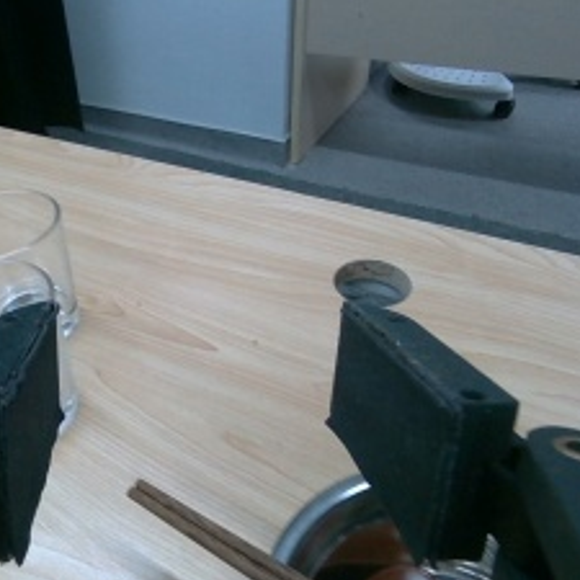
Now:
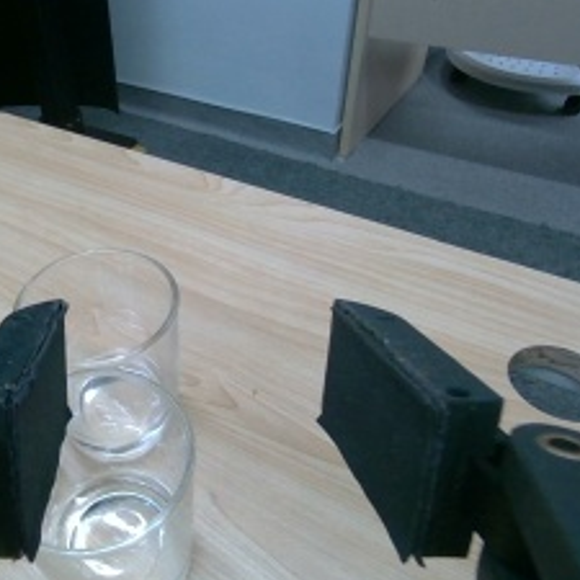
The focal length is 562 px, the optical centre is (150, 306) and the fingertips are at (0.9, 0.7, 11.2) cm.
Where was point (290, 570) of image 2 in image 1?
[148, 413]
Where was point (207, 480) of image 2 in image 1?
[92, 361]
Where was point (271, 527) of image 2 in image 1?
[139, 388]
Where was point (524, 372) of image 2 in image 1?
[358, 285]
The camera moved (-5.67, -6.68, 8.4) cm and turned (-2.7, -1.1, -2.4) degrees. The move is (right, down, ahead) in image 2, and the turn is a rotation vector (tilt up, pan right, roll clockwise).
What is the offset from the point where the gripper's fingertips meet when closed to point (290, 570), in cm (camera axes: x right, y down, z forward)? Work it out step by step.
Match in image 1: (148, 413)
Lens distortion: small
With the camera's turn undone = (148, 413) rotated by (2.7, 1.1, 2.4) degrees = (155, 386)
Shift in y = 386 − 570 = -184 px
Pixels from centre = 386 − 306 = 80 px
Depth = (focal length × move down − pixels from centre × move ahead) / shift = (562 × (-6.68) − 80 × 8.4) / (-184) = (-3754.16 − 672) / (-184) = -4426.16 / (-184) = 24.1 cm
Right of the camera = (x − centre x) × depth / focal length = (290 − 150) × 24.1 / 562 = 6.0 cm
Down from the camera = (y − centre y) × depth / focal length = (570 − 306) × 24.1 / 562 = 11.3 cm
From the fingertips = (right, down, depth) − fingertips = (6.0, 11.3, 24.1) − (0.9, 0.7, 11.2) = (5.1, 10.6, 12.9) cm
Between the fingers? no
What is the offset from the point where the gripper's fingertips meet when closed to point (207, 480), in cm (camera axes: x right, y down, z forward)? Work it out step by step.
Match in image 1: (92, 361)
Lens distortion: small
With the camera's turn undone = (92, 361) rotated by (2.7, 1.1, 2.4) degrees = (101, 332)
Shift in y = 332 − 480 = -148 px
Pixels from centre = 332 − 306 = 26 px
Depth = (focal length × move down − pixels from centre × move ahead) / shift = (562 × (-6.68) − 26 × 8.4) / (-148) = (-3754.16 − 218.4) / (-148) = -3972.56 / (-148) = 26.8 cm
Right of the camera = (x − centre x) × depth / focal length = (207 − 150) × 26.8 / 562 = 2.7 cm
Down from the camera = (y − centre y) × depth / focal length = (480 − 306) × 26.8 / 562 = 8.3 cm
From the fingertips = (right, down, depth) − fingertips = (2.7, 8.3, 26.8) − (0.9, 0.7, 11.2) = (1.8, 7.6, 15.6) cm
Between the fingers? no
